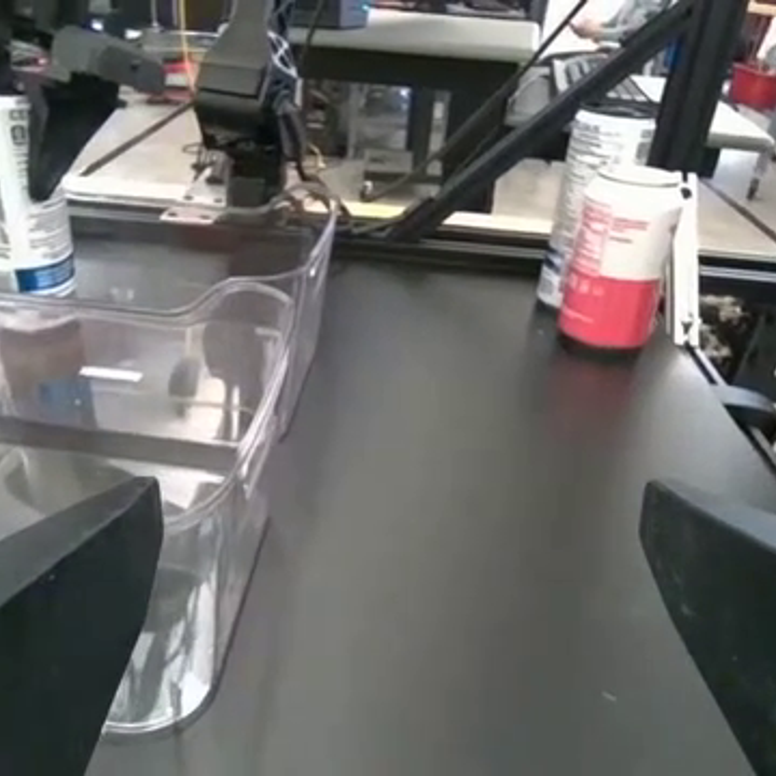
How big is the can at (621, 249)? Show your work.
True size ~ 12.6 cm
Edges: (598, 345), (642, 167)
Size in the image = sqrt((642 - 598)**2 + (345 - 167)**2) = 183 px
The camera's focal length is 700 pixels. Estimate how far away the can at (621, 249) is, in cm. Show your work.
Depth = focal length * true size / size in the image = 700 * 12.6 / 183 = 48.2 cm
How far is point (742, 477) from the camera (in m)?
0.40
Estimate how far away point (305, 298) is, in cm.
37.8
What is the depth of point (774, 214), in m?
3.32
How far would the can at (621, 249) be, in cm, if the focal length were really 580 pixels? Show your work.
Depth = focal length * true size / size in the image = 580 * 12.6 / 183 = 39.9 cm
